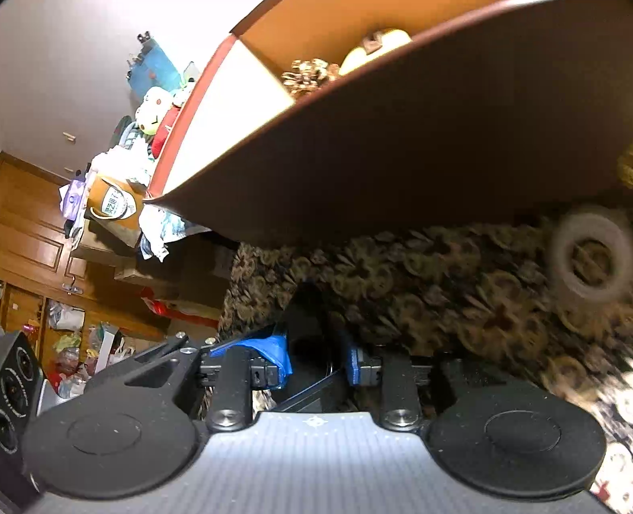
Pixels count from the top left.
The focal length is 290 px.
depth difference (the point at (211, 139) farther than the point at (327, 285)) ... 29 millimetres.
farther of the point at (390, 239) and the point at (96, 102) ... The point at (96, 102).
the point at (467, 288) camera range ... 128 millimetres.
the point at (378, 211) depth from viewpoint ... 128 millimetres.
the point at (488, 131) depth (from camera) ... 61 millimetres.
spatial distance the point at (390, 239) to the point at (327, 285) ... 50 millimetres.
